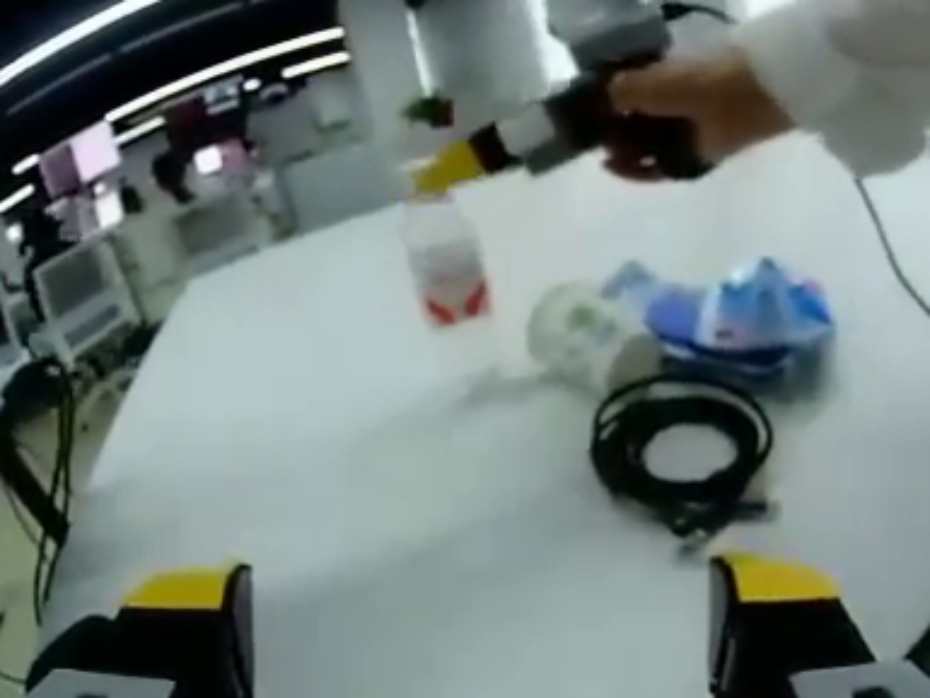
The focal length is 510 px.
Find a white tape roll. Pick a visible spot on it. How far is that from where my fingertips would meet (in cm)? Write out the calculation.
Where the fingertips would meet: pixel (455, 546), depth ~ 12.4 cm
White tape roll: pixel (576, 334), depth ~ 34.2 cm
Forward = object depth - fingertip depth = 34.2 - 12.4 = 21.8 cm
Right of the fingertips ~ 7.7 cm
Down from the fingertips ~ -6.0 cm
Distance = sqrt(forward**2 + right**2 + down**2) = sqrt(21.8**2 + 7.7**2 + (-6.0)**2) = 23.9 cm
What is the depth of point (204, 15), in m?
3.856
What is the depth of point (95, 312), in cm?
224.9
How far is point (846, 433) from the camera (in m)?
0.256
